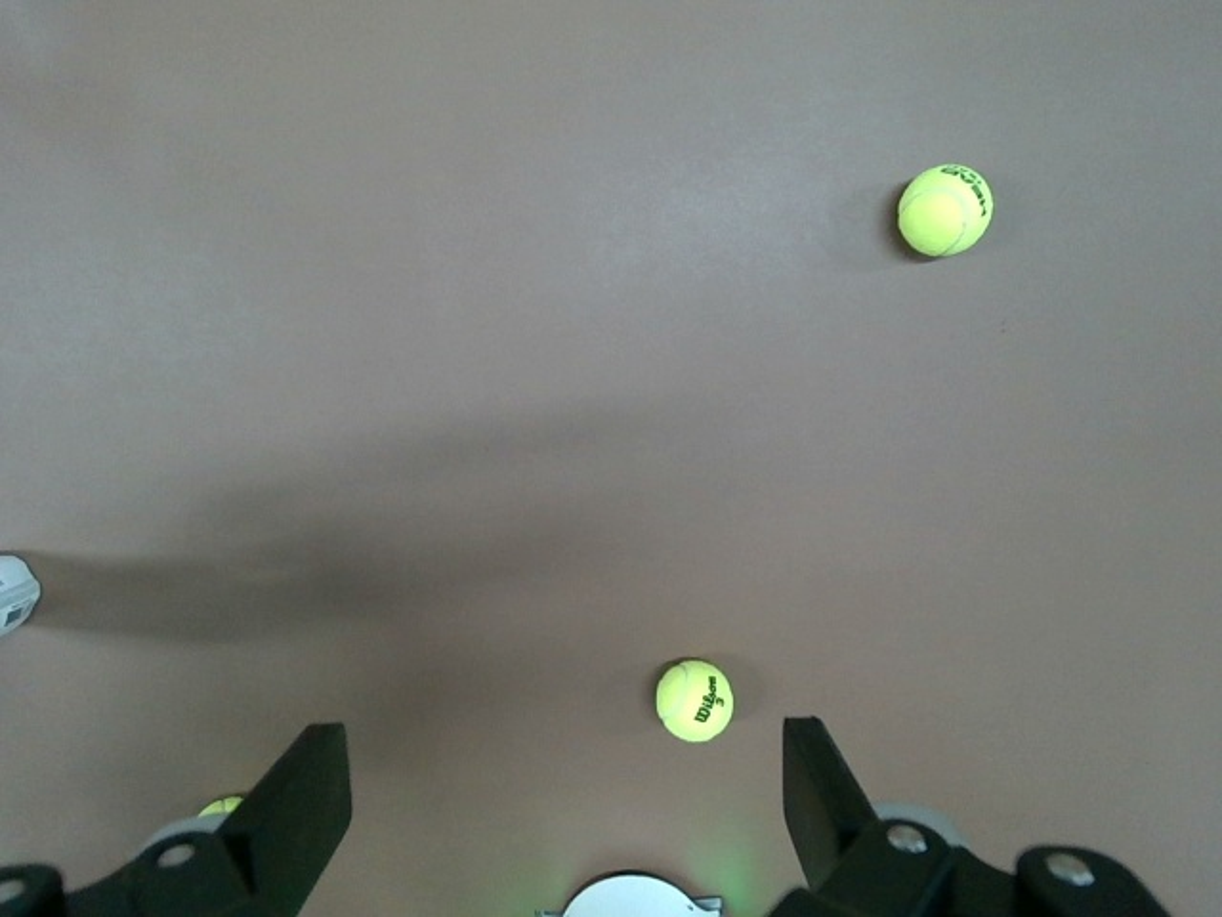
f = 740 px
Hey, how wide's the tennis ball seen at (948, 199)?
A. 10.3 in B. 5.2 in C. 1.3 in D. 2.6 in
D

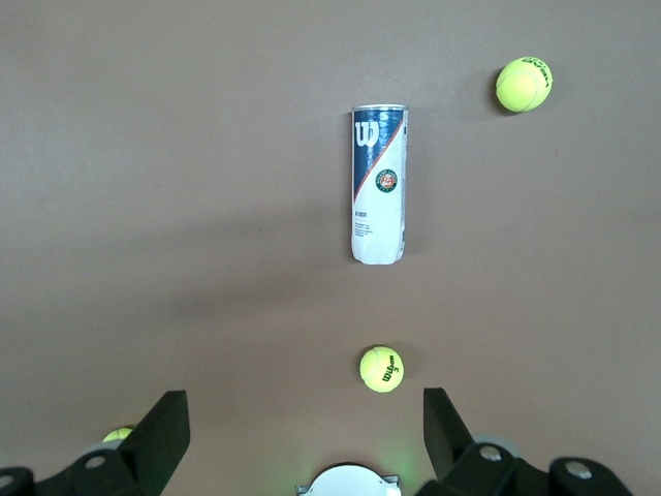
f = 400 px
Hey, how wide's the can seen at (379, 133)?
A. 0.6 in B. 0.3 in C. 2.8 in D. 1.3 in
C

